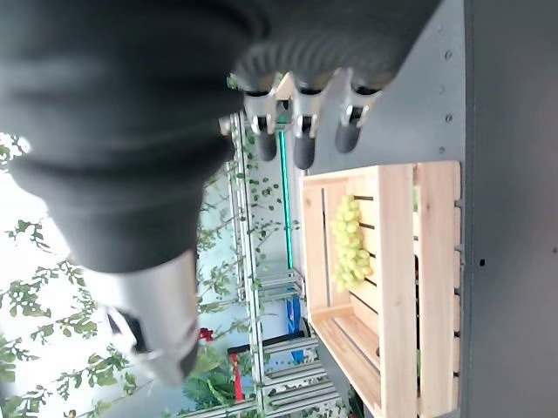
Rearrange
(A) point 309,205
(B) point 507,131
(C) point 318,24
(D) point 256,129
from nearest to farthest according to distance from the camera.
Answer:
(C) point 318,24, (D) point 256,129, (B) point 507,131, (A) point 309,205

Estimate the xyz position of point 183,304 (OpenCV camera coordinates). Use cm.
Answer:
(-1.9, 1.9, 6.2)

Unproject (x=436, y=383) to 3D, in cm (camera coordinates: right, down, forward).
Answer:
(23.4, 22.2, 37.8)

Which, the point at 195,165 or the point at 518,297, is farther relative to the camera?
the point at 518,297

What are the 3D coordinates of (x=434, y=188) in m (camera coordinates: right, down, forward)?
(0.213, -0.042, 0.348)

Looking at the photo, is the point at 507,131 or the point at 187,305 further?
the point at 507,131

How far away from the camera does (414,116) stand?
42.5 cm

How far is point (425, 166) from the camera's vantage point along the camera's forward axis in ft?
1.12

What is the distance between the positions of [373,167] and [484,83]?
16.4 centimetres

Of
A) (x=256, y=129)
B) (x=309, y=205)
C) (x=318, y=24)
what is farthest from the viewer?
(x=309, y=205)

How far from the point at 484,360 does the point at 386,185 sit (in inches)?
10.59

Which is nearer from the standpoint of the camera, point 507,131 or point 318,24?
point 318,24

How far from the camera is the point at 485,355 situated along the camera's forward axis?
0.36 m

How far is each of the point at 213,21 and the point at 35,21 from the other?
0.03m

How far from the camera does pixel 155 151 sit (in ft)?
0.17

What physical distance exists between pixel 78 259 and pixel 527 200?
0.44 meters

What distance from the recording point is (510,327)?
33.9 centimetres

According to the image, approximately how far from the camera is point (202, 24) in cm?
4.8

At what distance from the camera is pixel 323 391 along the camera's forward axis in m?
1.41

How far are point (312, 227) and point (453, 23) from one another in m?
0.42

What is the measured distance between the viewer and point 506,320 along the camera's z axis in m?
0.34

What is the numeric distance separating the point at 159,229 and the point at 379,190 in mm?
318

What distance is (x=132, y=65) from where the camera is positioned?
44mm
